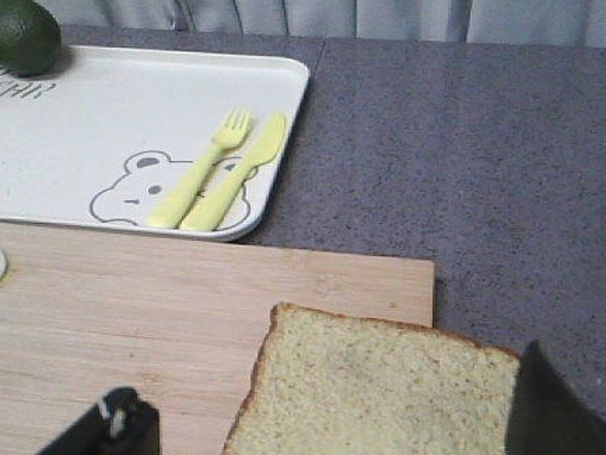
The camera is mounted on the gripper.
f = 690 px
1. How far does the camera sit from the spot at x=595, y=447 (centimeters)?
approx. 8.6 cm
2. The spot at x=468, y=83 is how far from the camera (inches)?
approx. 25.3 in
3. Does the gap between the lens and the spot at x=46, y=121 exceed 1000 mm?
nope
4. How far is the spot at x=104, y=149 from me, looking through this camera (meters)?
approx. 0.557 m
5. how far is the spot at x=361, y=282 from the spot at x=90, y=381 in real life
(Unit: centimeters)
approx. 16.3 cm
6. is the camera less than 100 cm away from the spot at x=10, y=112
yep
